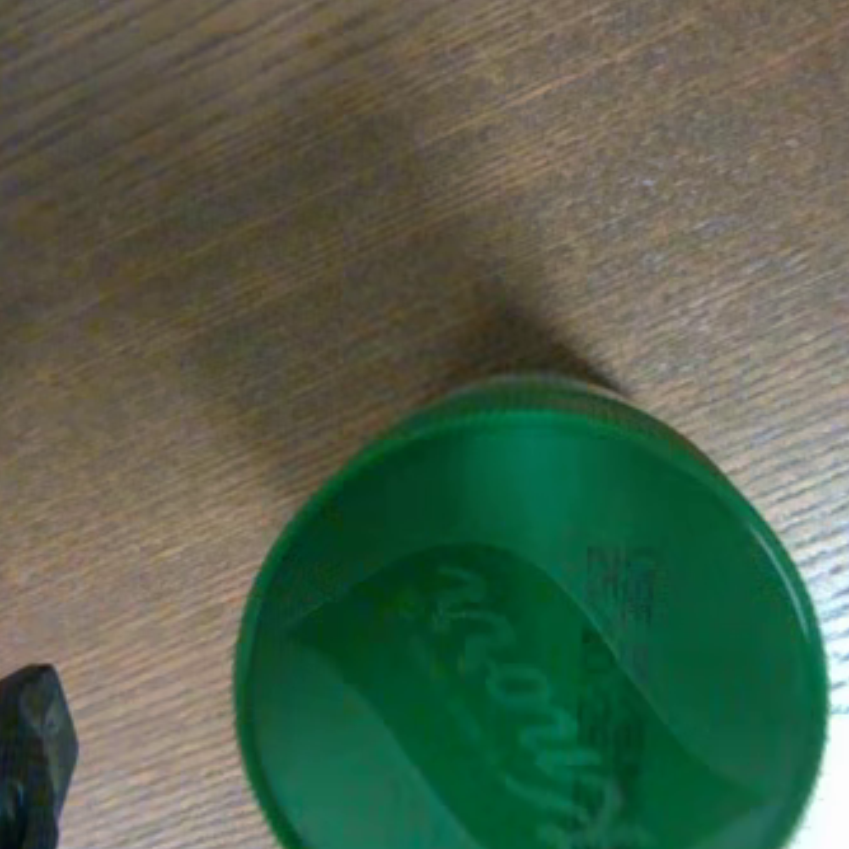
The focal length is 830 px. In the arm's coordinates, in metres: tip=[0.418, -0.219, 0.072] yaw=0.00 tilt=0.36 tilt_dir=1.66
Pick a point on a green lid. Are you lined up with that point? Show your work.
Green lid: pixel (532, 679)
Where the gripper would land: (496, 710)
Error right in the picture ≈ 0.004 m
Error up in the picture ≈ 0.005 m
Picture right, in the arm's axes = (cos(yaw), sin(yaw)) = (cos(0.00), sin(0.00)) = (1.000, 0.000)
Picture up, in the arm's axes = (-sin(yaw), cos(yaw)) = (0.000, 1.000)
Move = error right × picture right + error up × picture up = 0.004 × (1.000, 0.000) + 0.005 × (0.000, 1.000) = (0.004, 0.005) m
Goal = tip + move = (0.418, -0.219) + (0.004, 0.005) = (0.422, -0.214) m
Distance to move = √(0.004² + 0.005²) = 0.006 m
Lined up (within 0.02 m)? 0.006 < 0.02, so yes
